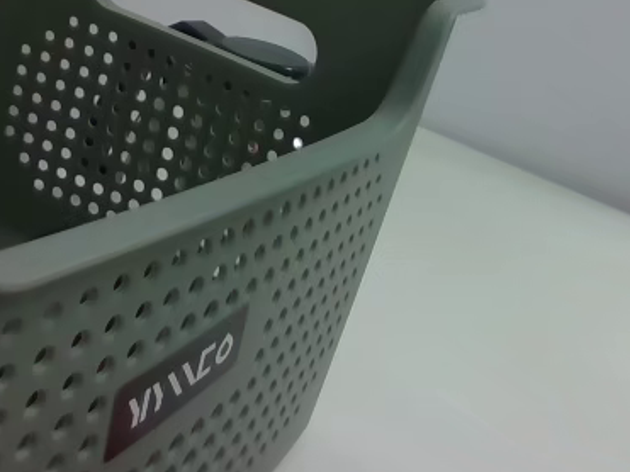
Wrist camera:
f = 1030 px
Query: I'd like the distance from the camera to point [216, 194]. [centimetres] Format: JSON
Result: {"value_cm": 22.7}
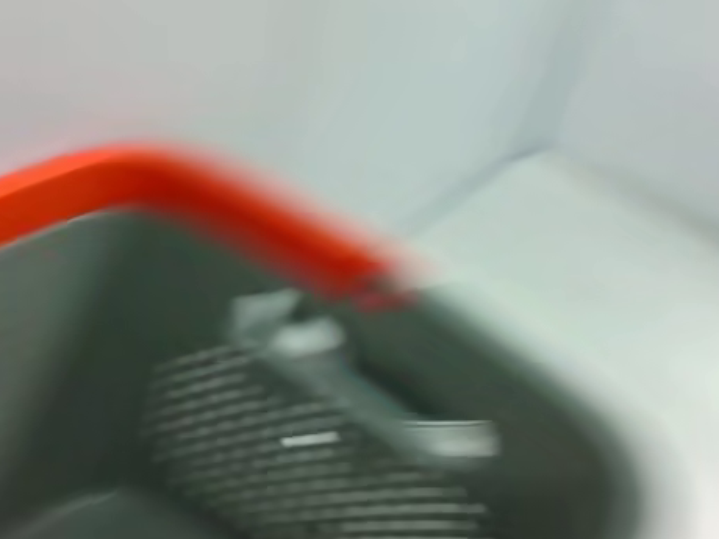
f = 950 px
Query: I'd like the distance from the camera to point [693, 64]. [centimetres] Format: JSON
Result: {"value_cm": 72.0}
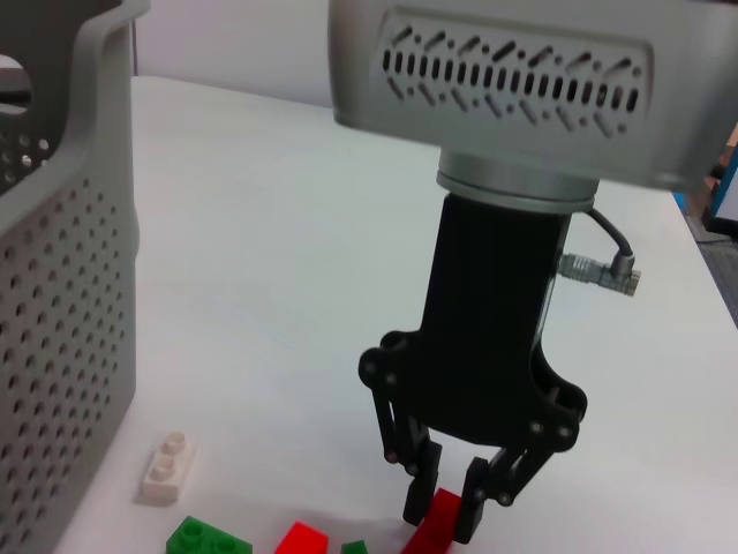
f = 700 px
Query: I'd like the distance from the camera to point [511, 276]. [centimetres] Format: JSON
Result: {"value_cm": 22.3}
